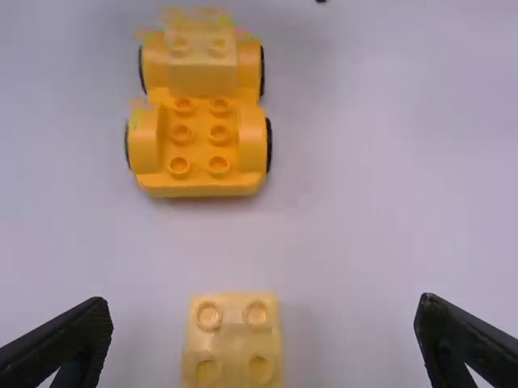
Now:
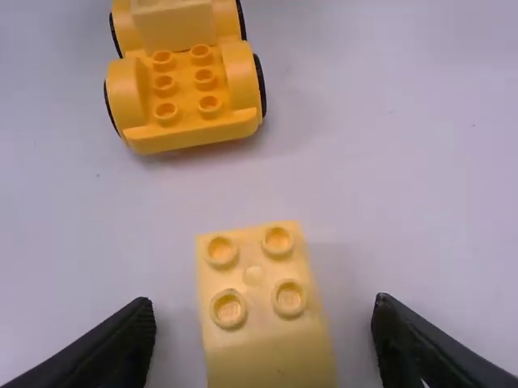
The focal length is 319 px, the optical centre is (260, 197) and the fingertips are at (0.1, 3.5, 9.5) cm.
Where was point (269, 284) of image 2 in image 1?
[244, 352]
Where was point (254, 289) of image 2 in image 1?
[231, 356]
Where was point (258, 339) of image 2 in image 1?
out of view
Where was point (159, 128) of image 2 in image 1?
[170, 179]
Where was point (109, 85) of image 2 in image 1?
[131, 130]
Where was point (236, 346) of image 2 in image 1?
out of view
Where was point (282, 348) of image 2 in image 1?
out of view
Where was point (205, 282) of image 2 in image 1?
[192, 343]
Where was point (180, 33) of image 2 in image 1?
[204, 83]
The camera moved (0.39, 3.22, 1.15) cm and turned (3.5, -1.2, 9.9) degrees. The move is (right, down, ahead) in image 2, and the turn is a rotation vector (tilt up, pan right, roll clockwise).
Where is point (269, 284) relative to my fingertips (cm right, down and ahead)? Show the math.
Match in image 1: (244, 352)
Lens distortion: small
Corrected for the turn = (244, 352) rotated by (-3.5, 1.2, -9.9) degrees = (280, 377)
Disparity in y = 377 - 284 = 93 px
Pixels from centre = 377 - 197 = 180 px
Depth = (focal length · move down - pixels from centre · move ahead) / disparity = (319 · 3.22 - 180 · 1.15) / 93 = (1027.18 - 207) / 93 = 820.18 / 93 = 8.8 cm
Right of the camera = (x - centre x) · depth / focal length = (269 - 260) · 8.8 / 319 = 0.2 cm
Down from the camera = (y - centre y) · depth / focal length = (284 - 197) · 8.8 / 319 = 2.4 cm
Offset = (right, down, depth) - fingertips = (0.2, 2.4, 8.8) - (0.1, 3.5, 9.5) = (0.1, -1.1, -0.7) cm
If I closed now, would that point be between the fingertips? maybe
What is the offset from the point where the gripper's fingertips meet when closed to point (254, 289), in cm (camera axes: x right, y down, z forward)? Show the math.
Match in image 1: (231, 356)
Lens distortion: small
Corrected for the turn = (231, 356) rotated by (-3.5, 1.2, -9.9) degrees = (267, 383)
Disparity in y = 383 - 289 = 94 px
Pixels from centre = 383 - 197 = 186 px
Depth = (focal length · move down - pixels from centre · move ahead) / disparity = (319 · 3.22 - 186 · 1.15) / 94 = (1027.18 - 213.9) / 94 = 813.28 / 94 = 8.7 cm
Right of the camera = (x - centre x) · depth / focal length = (254 - 260) · 8.7 / 319 = -0.2 cm
Down from the camera = (y - centre y) · depth / focal length = (289 - 197) · 8.7 / 319 = 2.5 cm
Offset = (right, down, depth) - fingertips = (-0.2, 2.5, 8.7) - (0.1, 3.5, 9.5) = (-0.3, -1.0, -0.8) cm
If I closed now, would that point be between the fingertips? maybe
